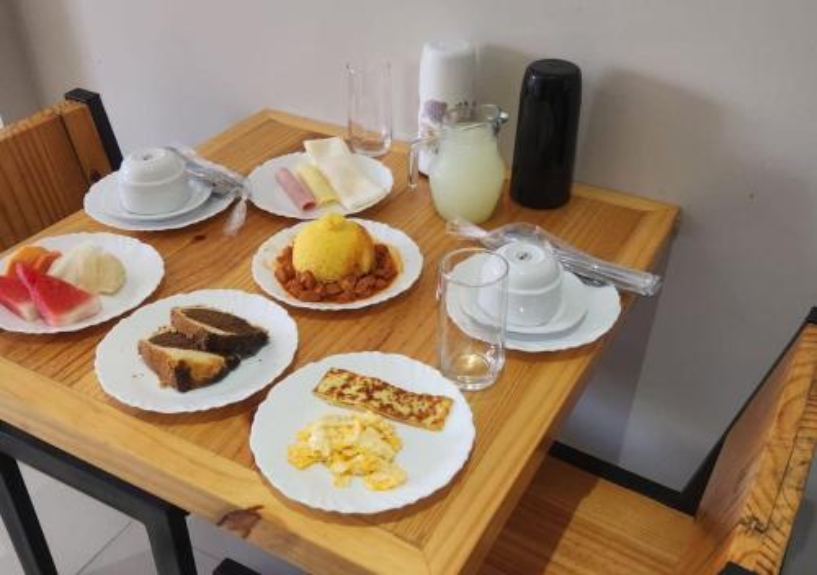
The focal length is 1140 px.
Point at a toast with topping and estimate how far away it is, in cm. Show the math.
Location: (384, 399)
Edges: (319, 383), (446, 415)
Size in the image = √((446 − 319)² + (415 − 383)²) = 131 px
True size ≈ 12.1 cm
Depth = focal length × true size / size in the image = 1140 × 12.1 / 131 = 105.3 cm
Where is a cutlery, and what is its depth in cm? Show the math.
Location: (564, 255)
Edges: (446, 222), (659, 288)
Size in the image = √((659 − 446)² + (288 − 222)²) = 223 px
True size ≈ 23.5 cm
Depth = focal length × true size / size in the image = 1140 × 23.5 / 223 = 120.1 cm
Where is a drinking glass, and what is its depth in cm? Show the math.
Location: (459, 329)
Edges: (469, 389), (474, 249)
Size in the image = √((474 − 469)² + (389 − 249)²) = 140 px
True size ≈ 13.9 cm
Depth = focal length × true size / size in the image = 1140 × 13.9 / 140 = 113.2 cm
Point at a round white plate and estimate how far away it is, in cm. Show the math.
Location: (412, 458)
Edges: (250, 438), (474, 433)
Size in the image = √((474 − 250)² + (438 − 433)²) = 224 px
True size ≈ 19.9 cm
Depth = focal length × true size / size in the image = 1140 × 19.9 / 224 = 101.3 cm
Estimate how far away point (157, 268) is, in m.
1.224
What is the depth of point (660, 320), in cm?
144.2
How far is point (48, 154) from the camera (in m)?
1.461
